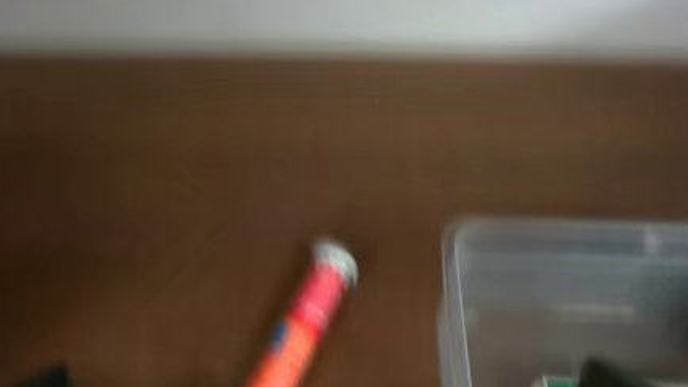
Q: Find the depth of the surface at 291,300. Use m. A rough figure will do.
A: Close to 0.40 m.
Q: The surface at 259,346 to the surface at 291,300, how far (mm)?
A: 44 mm or so.
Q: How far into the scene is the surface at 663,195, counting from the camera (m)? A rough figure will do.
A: Around 0.46 m.
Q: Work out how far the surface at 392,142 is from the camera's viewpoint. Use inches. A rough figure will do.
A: Roughly 20 in.
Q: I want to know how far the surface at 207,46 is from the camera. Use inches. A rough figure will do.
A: 24 in from the camera.
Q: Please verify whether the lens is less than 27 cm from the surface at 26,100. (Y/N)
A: N.
